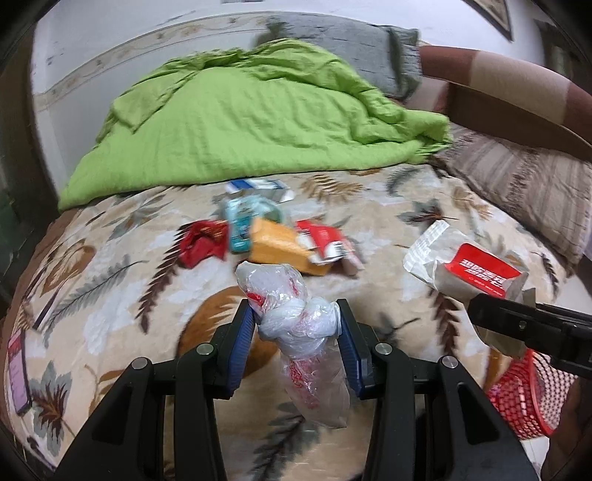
By my estimate, the point at [236, 67] is 0.623 m from the camera.
From the camera's viewpoint, the closer of the point at [457, 293] and the point at [152, 303] is the point at [457, 293].
In camera coordinates, the point at [247, 90] has a depth of 0.556 m.
The point at [316, 126] is at a depth of 0.594 m.
Along the camera's viewing axis, the point at [360, 92] is 0.604 m out.
In this image, the depth of the point at [462, 111] is roughly 0.629 m.
